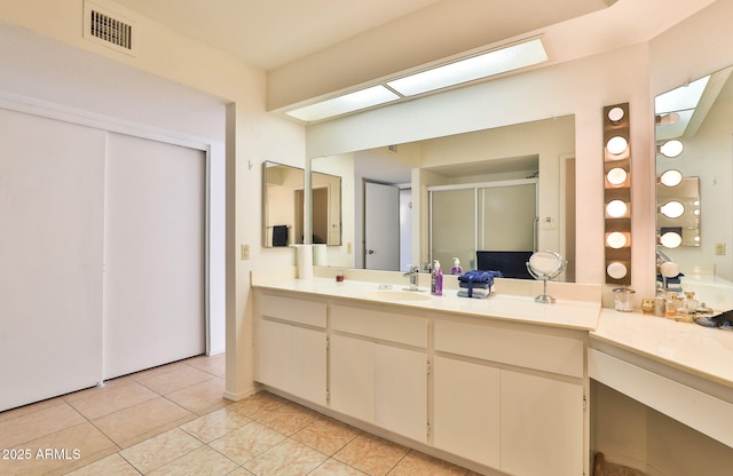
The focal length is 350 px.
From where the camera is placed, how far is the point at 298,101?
2.62 metres

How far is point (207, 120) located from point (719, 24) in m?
3.27

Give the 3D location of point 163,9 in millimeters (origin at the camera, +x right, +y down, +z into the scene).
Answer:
(-1154, -1297, 2002)

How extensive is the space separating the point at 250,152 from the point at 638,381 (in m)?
2.67

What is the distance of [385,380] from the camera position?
203 centimetres

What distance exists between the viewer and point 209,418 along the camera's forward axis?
2.39 meters

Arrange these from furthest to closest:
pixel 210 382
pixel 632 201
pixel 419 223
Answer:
pixel 210 382, pixel 419 223, pixel 632 201

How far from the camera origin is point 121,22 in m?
1.96

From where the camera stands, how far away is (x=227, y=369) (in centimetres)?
270

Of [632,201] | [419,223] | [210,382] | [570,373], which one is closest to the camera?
[570,373]

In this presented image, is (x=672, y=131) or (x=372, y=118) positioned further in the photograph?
(x=372, y=118)

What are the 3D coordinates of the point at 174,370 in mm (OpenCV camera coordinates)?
(-1800, 1241, 3309)

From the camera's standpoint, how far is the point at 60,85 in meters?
2.32

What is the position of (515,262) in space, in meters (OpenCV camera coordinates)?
(0.93, 0.15, 2.19)

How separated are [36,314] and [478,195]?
332 centimetres

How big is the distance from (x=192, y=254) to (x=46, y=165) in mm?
1375

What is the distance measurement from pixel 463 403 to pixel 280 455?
106 cm

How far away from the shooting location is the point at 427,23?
2016 millimetres

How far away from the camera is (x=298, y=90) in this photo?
263 centimetres

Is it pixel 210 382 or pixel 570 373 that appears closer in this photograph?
pixel 570 373

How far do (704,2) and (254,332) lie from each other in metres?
3.19

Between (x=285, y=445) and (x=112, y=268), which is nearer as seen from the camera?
(x=285, y=445)

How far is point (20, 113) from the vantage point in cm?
255
